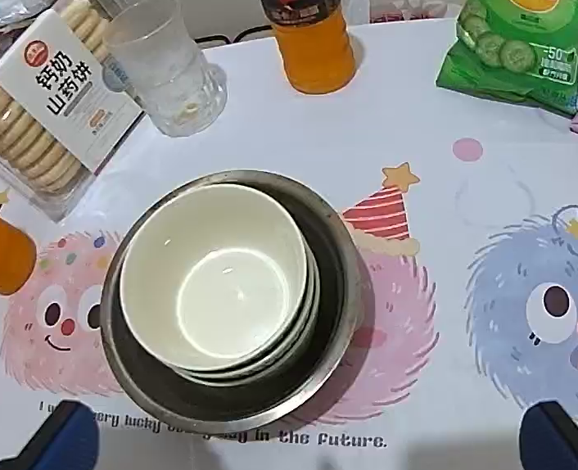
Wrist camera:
1. How far does the green crisp bag @ column 526, row 3 lie from the point of view of this shot?
327mm from the camera.
2. Estimate the distance from the camera to the spot at column 336, row 353.
I'd say 299mm.
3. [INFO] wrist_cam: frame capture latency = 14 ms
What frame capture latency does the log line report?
The log line reports a frame capture latency of 14 ms.
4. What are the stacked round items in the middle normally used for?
They are normally used for holding food such as rice or soup.
5. The spot at column 241, row 61 — depth?
Roughly 490mm.
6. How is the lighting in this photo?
Fairly bright and even, with soft shadows.
7. What's the depth to the spot at column 93, row 302?
Close to 408mm.
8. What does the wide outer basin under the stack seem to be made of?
It seems to be made of shiny metal, probably stainless steel.
